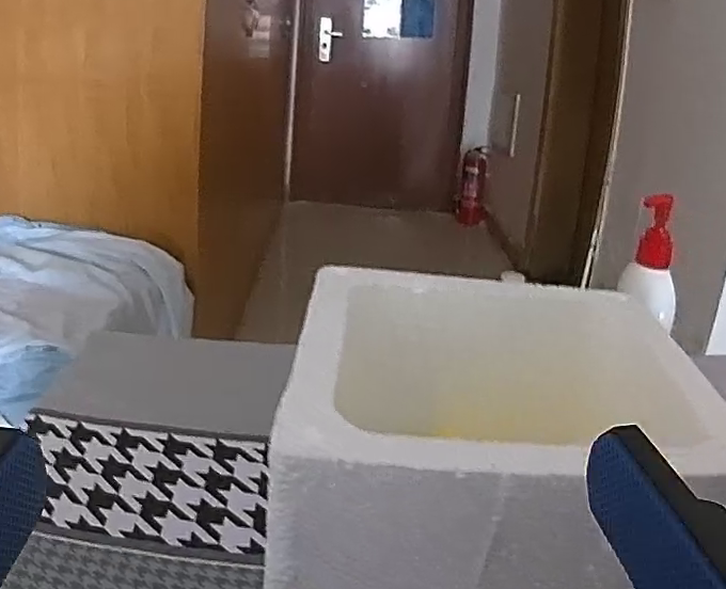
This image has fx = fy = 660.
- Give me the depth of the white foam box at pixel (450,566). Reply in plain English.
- It's 21.2 centimetres away.
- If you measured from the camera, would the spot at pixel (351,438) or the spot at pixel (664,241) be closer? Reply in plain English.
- The spot at pixel (351,438) is nearer.
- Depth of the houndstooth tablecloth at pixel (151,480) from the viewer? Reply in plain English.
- I'd estimate 41.4 centimetres.
